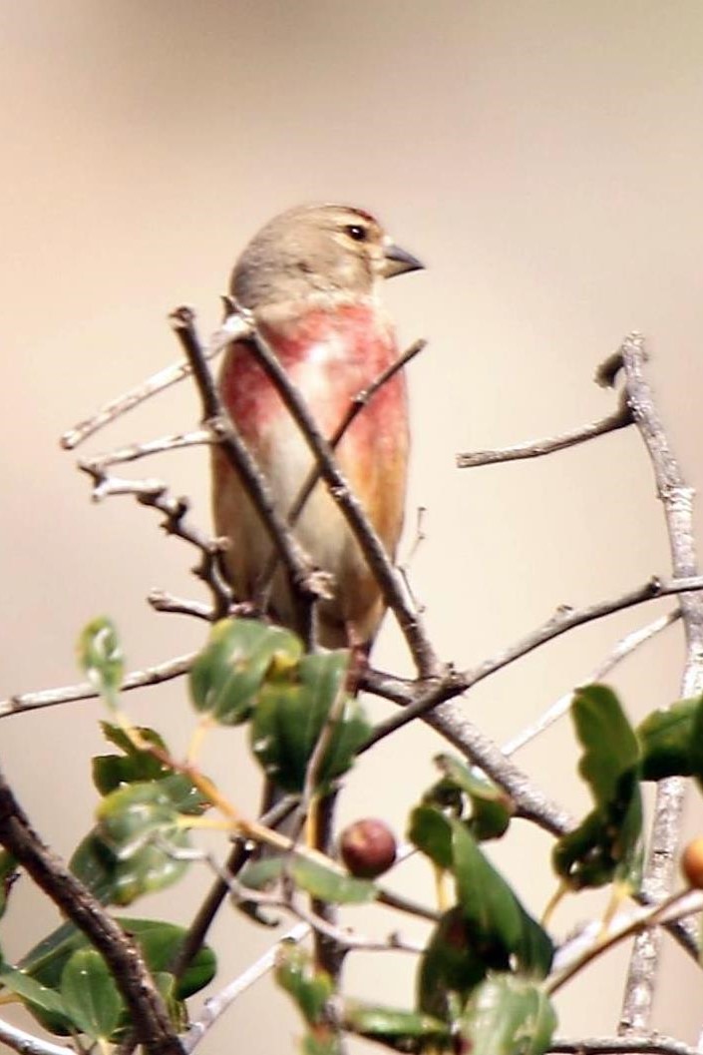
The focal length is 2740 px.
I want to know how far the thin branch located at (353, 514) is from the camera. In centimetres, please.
59.9 cm.
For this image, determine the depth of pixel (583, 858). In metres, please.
0.519 m.
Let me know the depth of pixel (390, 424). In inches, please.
34.2 in.
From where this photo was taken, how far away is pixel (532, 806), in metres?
0.653 m.
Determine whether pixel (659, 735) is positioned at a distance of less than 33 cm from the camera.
No.
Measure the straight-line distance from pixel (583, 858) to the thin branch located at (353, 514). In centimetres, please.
11.2 cm.
